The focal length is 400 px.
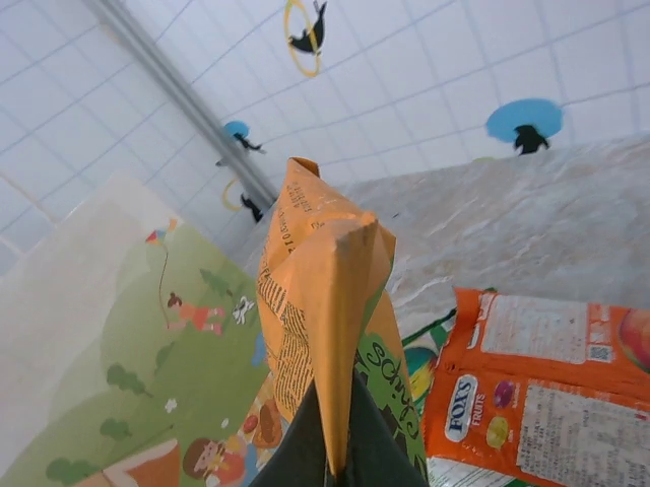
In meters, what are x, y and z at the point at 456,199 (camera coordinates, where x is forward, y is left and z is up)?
(0.494, -0.159, 0.056)

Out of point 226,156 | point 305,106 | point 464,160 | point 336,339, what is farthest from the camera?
point 226,156

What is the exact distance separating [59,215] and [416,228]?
0.581m

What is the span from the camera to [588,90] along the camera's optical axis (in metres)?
0.415

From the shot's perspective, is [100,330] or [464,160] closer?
[100,330]

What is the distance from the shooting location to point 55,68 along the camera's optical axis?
651mm

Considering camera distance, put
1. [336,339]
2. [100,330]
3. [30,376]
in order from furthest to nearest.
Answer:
1. [100,330]
2. [30,376]
3. [336,339]

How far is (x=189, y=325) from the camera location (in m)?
0.299

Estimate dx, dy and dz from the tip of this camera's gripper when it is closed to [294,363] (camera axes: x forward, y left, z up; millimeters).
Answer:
(19, 12, 0)

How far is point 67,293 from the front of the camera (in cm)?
24.5

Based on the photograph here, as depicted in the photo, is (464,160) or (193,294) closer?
(193,294)

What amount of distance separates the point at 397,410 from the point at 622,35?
1.415ft

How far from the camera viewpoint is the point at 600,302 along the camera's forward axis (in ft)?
0.973

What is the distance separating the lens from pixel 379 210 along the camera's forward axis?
583 mm

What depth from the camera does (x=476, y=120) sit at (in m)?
0.510

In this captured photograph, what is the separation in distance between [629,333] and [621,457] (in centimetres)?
7.8

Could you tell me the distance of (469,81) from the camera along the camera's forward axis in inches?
18.78

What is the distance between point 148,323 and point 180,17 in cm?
57.7

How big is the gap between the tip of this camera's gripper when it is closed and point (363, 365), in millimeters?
16

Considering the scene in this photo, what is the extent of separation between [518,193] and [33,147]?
2.359 ft

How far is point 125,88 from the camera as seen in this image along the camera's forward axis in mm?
722

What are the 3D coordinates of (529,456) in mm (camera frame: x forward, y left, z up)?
(217, -111, -117)

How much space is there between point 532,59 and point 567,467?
0.393m

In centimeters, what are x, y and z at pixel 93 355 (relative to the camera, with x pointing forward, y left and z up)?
(25.0, 14.9, -7.1)

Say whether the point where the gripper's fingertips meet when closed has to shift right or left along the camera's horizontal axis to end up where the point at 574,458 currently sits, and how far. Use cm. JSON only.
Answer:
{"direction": "right", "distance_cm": 12.8}

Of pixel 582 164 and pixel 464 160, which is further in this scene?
pixel 464 160

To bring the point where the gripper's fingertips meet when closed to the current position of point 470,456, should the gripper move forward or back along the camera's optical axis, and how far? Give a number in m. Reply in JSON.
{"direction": "forward", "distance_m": 0.139}
